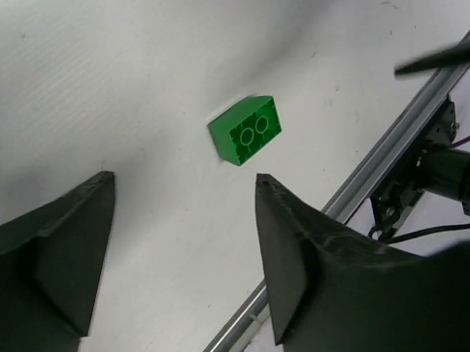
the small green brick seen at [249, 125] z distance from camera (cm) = 26.9
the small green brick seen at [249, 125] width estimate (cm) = 3.6
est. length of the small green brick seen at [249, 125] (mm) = 53
